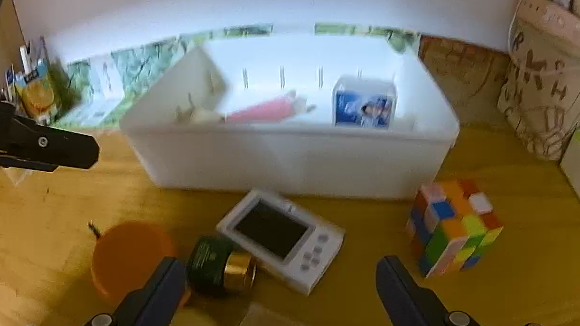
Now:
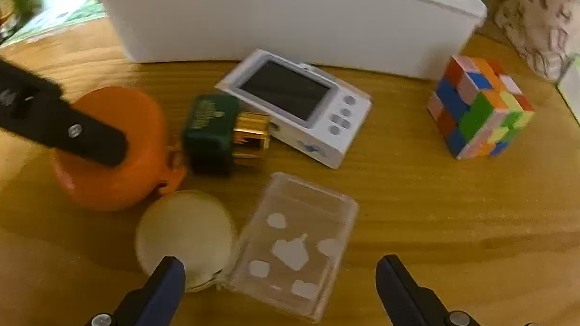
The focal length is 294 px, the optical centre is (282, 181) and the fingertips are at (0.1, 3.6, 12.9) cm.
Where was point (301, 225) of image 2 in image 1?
out of view
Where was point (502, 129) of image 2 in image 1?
[467, 250]
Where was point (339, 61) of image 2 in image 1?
[326, 192]
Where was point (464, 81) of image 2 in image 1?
[428, 212]
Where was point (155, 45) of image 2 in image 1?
[173, 175]
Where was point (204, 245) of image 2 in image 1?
out of view
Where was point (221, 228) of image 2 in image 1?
out of view
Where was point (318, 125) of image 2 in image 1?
[292, 263]
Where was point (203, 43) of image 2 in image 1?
[212, 177]
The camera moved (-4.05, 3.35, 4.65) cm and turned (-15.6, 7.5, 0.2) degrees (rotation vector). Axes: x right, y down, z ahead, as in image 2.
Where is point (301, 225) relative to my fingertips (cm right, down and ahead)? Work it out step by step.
Match in image 1: out of view, so can't triangulate
Estimated depth ≈ 14.0 cm
Right of the camera = (x - centre x) × depth / focal length = (301 - 282) × 14.0 / 294 = 0.9 cm
Down from the camera = (y - centre y) × depth / focal length = (225 - 181) × 14.0 / 294 = 2.1 cm
Offset = (right, down, depth) - fingertips = (0.9, 2.1, 14.0) - (0.1, 3.6, 12.9) = (0.8, -1.5, 1.1) cm
Between the fingers? maybe
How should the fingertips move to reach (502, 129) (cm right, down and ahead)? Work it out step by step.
Match in image 1: (467, 250)
Lens distortion: too large to triangulate
Estimated depth ≈ 15.8 cm
Right of the camera ≈ 15.2 cm
Down from the camera ≈ -3.6 cm
Offset = (right, down, depth) - fingertips = (15.2, -3.6, 15.8) - (0.1, 3.6, 12.9) = (15.1, -7.2, 2.9) cm
Between the fingers? no
